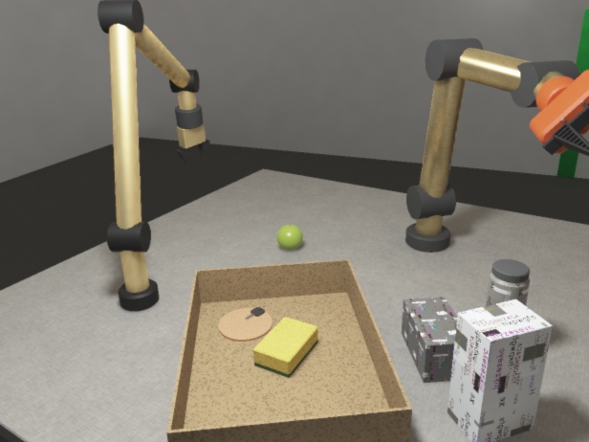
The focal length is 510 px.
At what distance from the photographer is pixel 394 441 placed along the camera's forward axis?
0.655 meters

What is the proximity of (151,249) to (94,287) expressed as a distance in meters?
0.191

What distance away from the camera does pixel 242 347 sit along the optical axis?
0.873 m

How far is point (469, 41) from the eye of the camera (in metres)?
0.982

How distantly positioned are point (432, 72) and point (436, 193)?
0.898ft

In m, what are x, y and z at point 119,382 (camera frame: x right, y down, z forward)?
(-0.276, 0.253, 0.807)

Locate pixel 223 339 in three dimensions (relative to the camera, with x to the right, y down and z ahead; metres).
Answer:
(-0.125, 0.207, 0.896)

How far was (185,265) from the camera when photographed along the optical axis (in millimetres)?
1156

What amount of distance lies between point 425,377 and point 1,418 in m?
0.625

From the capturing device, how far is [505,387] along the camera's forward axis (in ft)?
2.118

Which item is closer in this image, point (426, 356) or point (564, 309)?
point (426, 356)

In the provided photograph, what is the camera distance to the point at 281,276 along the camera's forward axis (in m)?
0.998

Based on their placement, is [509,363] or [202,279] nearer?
[509,363]

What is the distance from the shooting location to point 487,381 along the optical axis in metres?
0.630

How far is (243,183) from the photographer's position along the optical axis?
167.1 cm

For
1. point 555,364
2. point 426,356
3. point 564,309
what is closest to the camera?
point 426,356

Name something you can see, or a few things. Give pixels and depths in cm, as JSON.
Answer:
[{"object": "box", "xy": [497, 370], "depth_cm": 62.9}, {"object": "sponge", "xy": [286, 346], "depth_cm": 81.8}, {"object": "coaster", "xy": [243, 326], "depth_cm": 92.1}]

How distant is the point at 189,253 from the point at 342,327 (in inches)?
18.23
